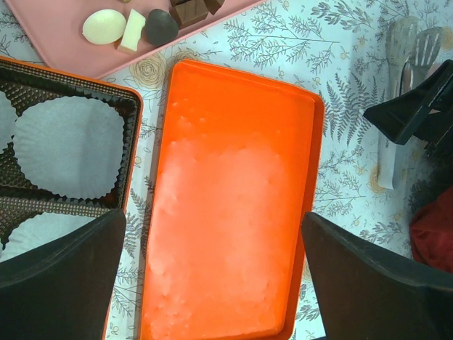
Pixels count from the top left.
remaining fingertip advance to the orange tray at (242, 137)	19.1 centimetres
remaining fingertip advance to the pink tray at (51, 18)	20.4 centimetres
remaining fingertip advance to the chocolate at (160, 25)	22.0 centimetres
